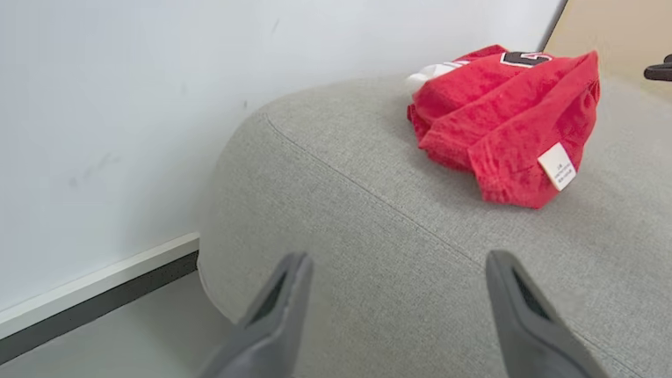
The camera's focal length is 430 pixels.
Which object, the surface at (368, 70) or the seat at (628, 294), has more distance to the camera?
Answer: The more distant is the surface at (368, 70).
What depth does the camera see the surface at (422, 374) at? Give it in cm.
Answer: It's 31.8 centimetres away.
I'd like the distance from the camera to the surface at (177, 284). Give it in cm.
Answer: Close to 64.5 centimetres.
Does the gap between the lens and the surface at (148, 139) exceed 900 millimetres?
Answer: no
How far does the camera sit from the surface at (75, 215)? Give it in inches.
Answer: Estimated at 18.9 inches.
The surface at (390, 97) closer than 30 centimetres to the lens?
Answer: no
